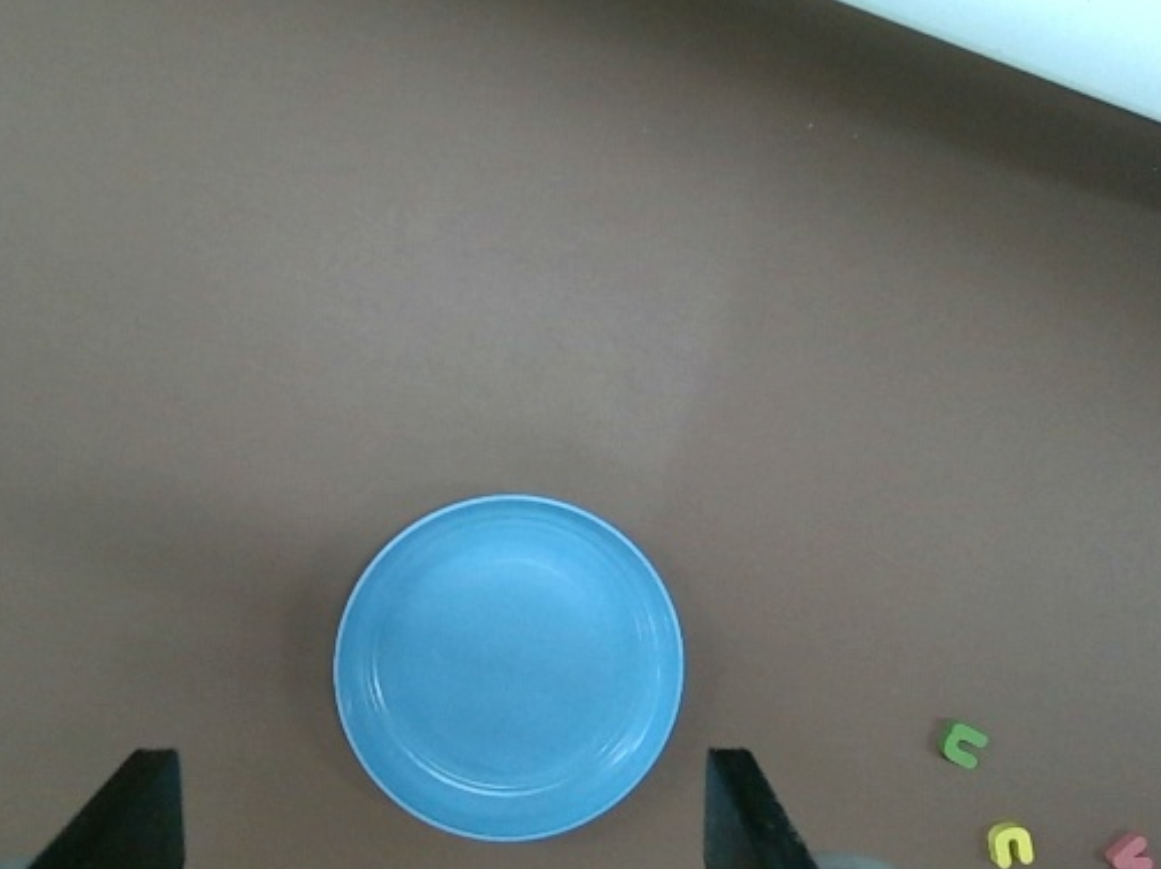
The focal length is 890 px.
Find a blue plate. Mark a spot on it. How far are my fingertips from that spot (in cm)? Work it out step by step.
Where the fingertips would meet: at (445, 767), depth ~ 16.4 cm
Blue plate: at (506, 644), depth ~ 52.1 cm
Ahead = object depth - fingertip depth = 52.1 - 16.4 = 35.7 cm
Right of the fingertips ~ 1.4 cm
Down from the fingertips ~ 6.3 cm
Straight-line distance = sqrt(ahead**2 + right**2 + down**2) = sqrt(35.7**2 + 1.4**2 + 6.3**2) = 36.3 cm
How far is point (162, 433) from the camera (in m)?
0.51
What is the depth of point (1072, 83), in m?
0.54
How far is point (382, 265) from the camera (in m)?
0.52
